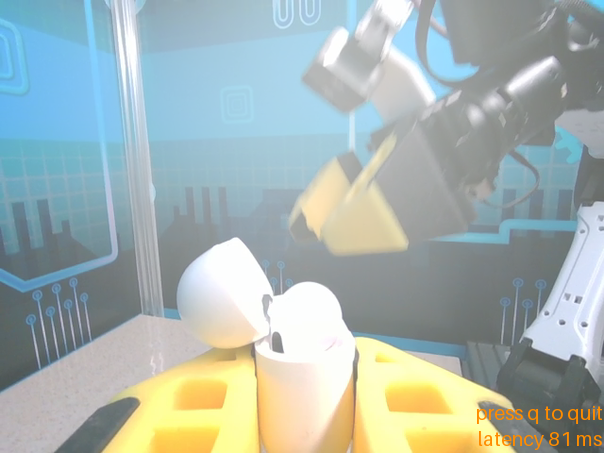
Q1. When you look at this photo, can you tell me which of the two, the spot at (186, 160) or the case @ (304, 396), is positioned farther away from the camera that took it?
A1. spot at (186, 160)

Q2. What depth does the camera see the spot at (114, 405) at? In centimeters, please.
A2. 6.0

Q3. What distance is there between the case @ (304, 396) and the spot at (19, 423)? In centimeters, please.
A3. 64.5

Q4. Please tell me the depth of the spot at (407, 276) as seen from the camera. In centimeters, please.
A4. 72.4

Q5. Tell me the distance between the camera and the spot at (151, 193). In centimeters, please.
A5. 87.3

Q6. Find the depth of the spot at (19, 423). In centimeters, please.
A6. 51.2

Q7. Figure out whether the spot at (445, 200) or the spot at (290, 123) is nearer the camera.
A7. spot at (445, 200)

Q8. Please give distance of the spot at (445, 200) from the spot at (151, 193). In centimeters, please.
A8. 81.9

